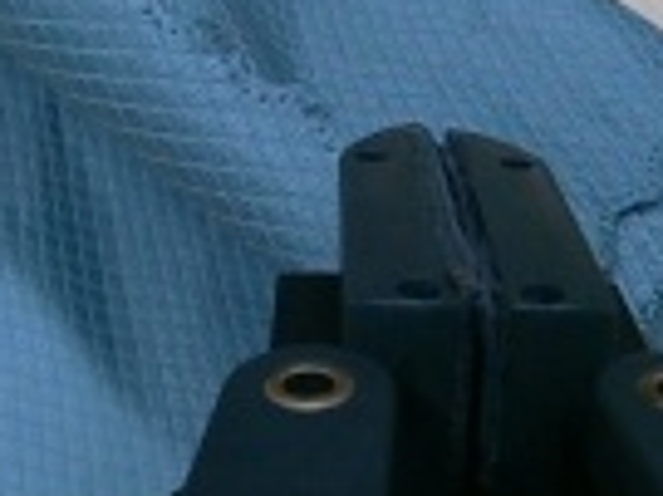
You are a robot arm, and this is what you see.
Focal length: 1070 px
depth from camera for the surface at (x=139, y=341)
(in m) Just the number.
0.160
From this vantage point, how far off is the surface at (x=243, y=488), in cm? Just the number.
6.2
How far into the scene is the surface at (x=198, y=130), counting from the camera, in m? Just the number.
0.122
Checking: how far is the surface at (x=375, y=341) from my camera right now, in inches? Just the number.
3.1
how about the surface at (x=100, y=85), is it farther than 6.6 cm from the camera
yes
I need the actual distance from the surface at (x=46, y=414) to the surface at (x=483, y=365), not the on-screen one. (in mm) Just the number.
93
